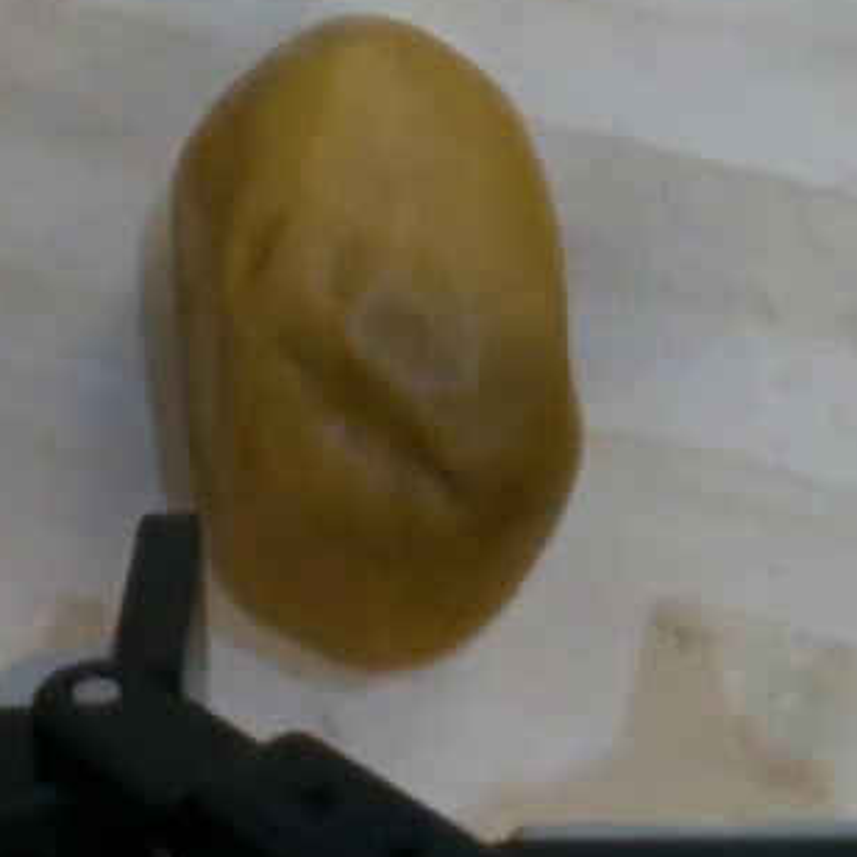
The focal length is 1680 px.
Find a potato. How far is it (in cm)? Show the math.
Pixel: (363, 235)
Opposite edges: (338, 20), (409, 662)
Size in the image = √((409 − 338)² + (662 − 20)²) = 646 px
Actual size ≈ 8.9 cm
Depth = focal length × actual size / size in the image = 1680 × 8.9 / 646 = 23.1 cm
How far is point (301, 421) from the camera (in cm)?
21.8
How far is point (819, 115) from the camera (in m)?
0.288
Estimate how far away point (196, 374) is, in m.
0.238
